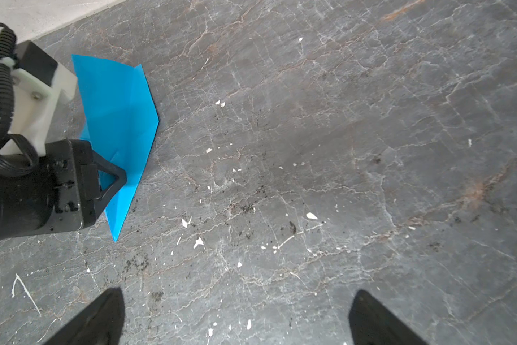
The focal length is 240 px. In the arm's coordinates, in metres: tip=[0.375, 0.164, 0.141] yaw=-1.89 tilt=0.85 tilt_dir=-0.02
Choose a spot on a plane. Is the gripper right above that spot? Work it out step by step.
Plane: at (122, 113)
Spot straight below the gripper: (282, 272)
Gap right in the image ≈ -0.181 m
Gap up in the image ≈ 0.168 m
Image right, in the arm's axes = (cos(yaw), sin(yaw)) = (cos(-1.89), sin(-1.89)) = (-0.314, -0.949)
Image up, in the arm's axes = (-sin(yaw), cos(yaw)) = (0.949, -0.314)
Move = gap right * image right + gap up * image up = -0.181 * (-0.314, -0.949) + 0.168 * (0.949, -0.314) = (0.216, 0.119) m
Target = tip + move = (0.375, 0.164) + (0.216, 0.119) = (0.591, 0.283) m
Distance to move = sqrt(0.216^2 + 0.119^2) = 0.247 m
Lined up (within 0.02 m)? 0.247 >= 0.02, so no
